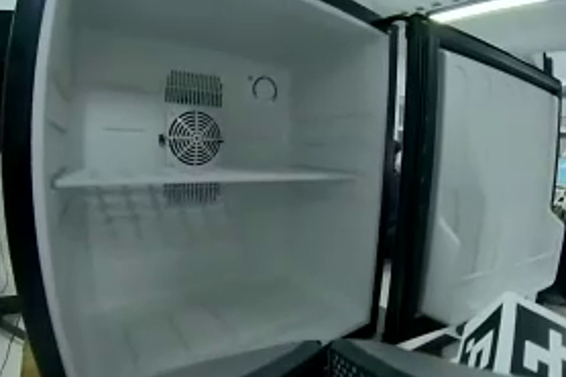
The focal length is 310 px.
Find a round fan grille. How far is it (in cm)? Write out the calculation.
Position in the image: (192, 135)
Edges: (167, 138), (220, 138)
Size in the image = 220 - 167 = 53 px
Real size: about 7.9 cm
Distance = focal length * real size / size in the image = 310 * 7.9 / 53 = 46.2 cm
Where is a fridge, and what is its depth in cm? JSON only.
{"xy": [206, 194], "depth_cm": 47.0}
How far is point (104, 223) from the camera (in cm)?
37.1
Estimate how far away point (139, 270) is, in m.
0.41
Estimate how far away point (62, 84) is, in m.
0.24
